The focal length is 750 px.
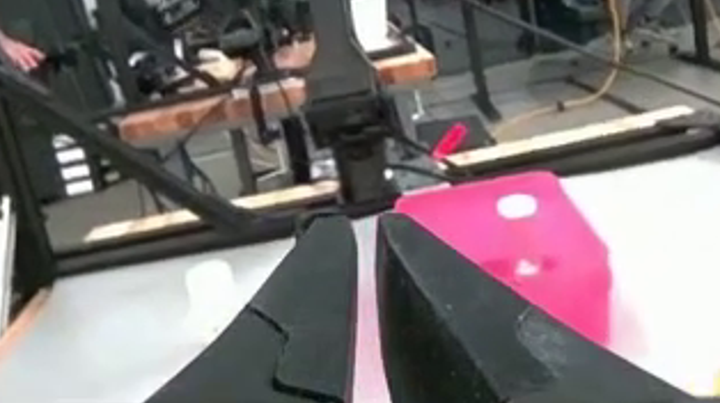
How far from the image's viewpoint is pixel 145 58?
7.180 ft

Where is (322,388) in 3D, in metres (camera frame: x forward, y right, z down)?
(0.062, -0.003, 0.015)

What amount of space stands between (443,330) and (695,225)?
0.599 metres

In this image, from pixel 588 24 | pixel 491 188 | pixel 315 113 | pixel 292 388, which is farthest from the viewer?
pixel 588 24

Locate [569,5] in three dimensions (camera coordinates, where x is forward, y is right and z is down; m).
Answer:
(4.433, 1.226, -1.157)

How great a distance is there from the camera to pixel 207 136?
178.9 centimetres

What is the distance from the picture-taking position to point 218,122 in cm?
176.6

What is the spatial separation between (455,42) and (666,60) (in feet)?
4.201

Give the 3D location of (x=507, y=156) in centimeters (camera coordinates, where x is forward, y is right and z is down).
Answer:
(82.8, 15.8, -5.0)

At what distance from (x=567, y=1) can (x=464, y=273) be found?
4.643 metres

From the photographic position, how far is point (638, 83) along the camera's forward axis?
4.257 m

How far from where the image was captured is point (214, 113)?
5.754 ft

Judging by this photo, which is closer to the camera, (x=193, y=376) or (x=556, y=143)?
(x=193, y=376)

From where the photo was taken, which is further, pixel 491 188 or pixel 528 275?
pixel 491 188

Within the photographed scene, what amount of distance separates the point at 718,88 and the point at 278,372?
4381 mm

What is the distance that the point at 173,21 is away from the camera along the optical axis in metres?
0.402

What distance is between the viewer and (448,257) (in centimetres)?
9.2

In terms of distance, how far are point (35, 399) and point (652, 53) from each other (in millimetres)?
4667

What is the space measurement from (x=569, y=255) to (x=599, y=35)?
4.352 m

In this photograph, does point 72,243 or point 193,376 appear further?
point 72,243

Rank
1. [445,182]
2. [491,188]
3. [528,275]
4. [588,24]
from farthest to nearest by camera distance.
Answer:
[588,24] > [445,182] > [491,188] > [528,275]

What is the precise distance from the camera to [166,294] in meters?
0.694

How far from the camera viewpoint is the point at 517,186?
1.969 feet
